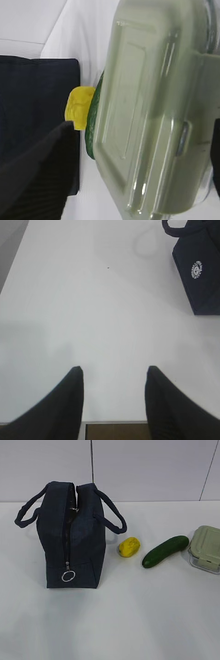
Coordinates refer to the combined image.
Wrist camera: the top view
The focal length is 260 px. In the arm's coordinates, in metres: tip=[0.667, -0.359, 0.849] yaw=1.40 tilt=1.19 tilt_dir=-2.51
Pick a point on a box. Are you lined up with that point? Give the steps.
Box: at (160, 98)
Going straight down, the gripper lands at: (170, 137)
Error right in the image ~ 0.000 m
Error up in the image ~ 0.019 m
Image right, in the arm's axes = (cos(yaw), sin(yaw)) = (cos(1.40), sin(1.40)) = (0.170, 0.985)
Image up, in the arm's axes = (-sin(yaw), cos(yaw)) = (-0.985, 0.170)
Move = error right * image right + error up * image up = 0.000 * (0.170, 0.985) + 0.019 * (-0.985, 0.170) = (-0.019, 0.003) m
Target = tip + move = (0.667, -0.359) + (-0.019, 0.003) = (0.648, -0.356) m
Length of the move = sqrt((-0.019)**2 + 0.003**2) = 0.019 m
Lined up (within 0.02 m)? 0.019 < 0.02, so yes
